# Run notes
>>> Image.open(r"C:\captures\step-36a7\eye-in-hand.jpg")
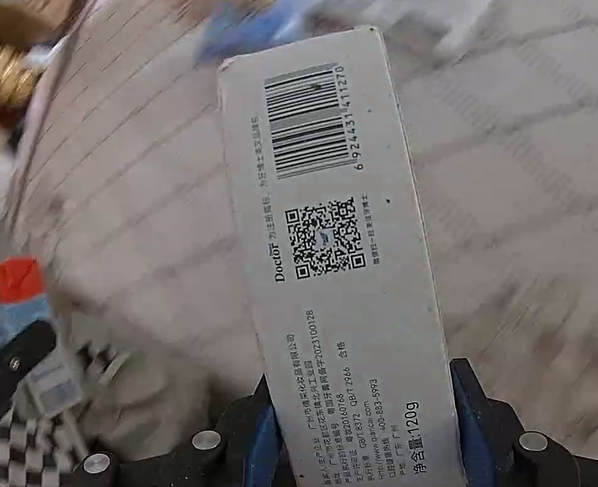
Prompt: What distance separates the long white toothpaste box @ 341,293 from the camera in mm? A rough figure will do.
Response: 97

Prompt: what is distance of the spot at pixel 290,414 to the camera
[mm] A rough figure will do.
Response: 96

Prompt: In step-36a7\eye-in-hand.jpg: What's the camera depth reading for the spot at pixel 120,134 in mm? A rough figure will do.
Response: 371

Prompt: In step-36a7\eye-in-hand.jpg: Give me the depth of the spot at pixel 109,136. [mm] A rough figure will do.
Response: 382

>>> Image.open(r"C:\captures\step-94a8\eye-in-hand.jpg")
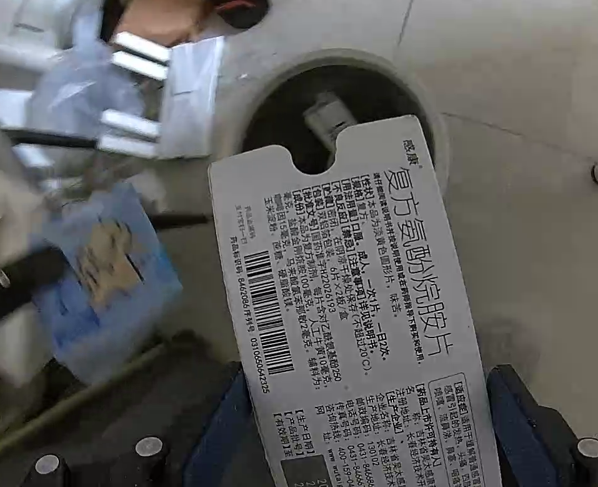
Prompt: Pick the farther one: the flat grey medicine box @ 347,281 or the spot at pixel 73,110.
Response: spot at pixel 73,110

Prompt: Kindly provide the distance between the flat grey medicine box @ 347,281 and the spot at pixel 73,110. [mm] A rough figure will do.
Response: 790

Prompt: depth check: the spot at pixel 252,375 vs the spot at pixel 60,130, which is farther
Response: spot at pixel 60,130

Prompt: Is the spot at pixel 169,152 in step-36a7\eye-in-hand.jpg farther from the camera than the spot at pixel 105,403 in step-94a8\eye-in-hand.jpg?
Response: nope

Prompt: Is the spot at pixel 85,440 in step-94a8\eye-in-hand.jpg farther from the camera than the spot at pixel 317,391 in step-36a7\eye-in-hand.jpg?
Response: yep

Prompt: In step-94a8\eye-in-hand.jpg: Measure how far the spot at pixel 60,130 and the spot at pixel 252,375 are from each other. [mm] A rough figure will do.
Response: 774

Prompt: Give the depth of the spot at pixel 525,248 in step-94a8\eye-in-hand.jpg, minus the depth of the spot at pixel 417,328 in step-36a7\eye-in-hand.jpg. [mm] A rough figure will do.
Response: 432

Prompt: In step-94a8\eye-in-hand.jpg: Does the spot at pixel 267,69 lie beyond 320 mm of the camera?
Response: yep

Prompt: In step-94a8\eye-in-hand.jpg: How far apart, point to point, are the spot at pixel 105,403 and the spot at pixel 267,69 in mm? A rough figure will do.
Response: 653

